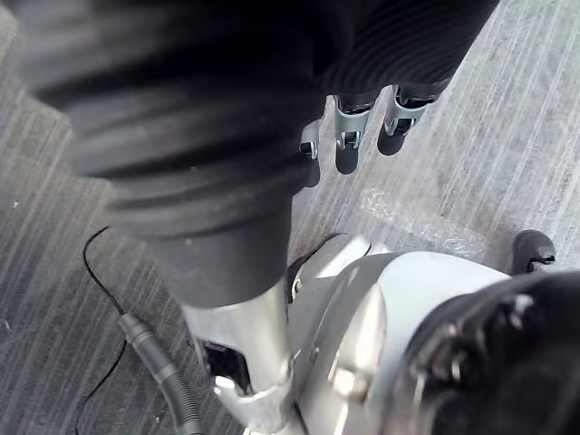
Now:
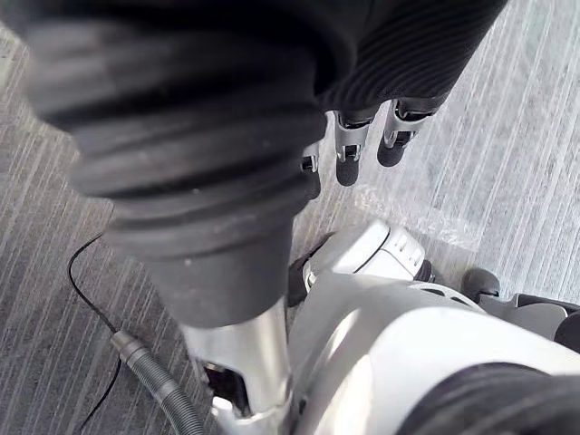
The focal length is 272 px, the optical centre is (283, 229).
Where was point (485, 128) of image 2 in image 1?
[499, 139]
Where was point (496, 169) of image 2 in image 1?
[507, 181]
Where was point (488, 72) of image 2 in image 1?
[506, 83]
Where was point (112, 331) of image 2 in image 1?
[120, 313]
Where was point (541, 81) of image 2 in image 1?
[561, 94]
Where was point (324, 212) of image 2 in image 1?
[330, 214]
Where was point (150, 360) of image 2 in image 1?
[154, 343]
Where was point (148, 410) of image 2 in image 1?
[148, 391]
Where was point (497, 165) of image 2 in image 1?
[509, 177]
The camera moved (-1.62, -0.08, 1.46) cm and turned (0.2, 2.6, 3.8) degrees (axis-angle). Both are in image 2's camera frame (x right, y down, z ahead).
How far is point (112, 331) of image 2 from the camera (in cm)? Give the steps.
Same point in image 1: (120, 313)
Lens distortion: small
Corrected for the turn = (120, 313) rotated by (-0.2, -2.6, -3.8) degrees = (109, 328)
Disparity in x = 109 - 112 = -3 px, too small to triangulate
Depth by eye: about 59.1 cm
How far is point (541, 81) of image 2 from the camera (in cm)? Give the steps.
Same point in image 1: (561, 94)
Lens distortion: too large to triangulate
Depth by eye: about 62.8 cm
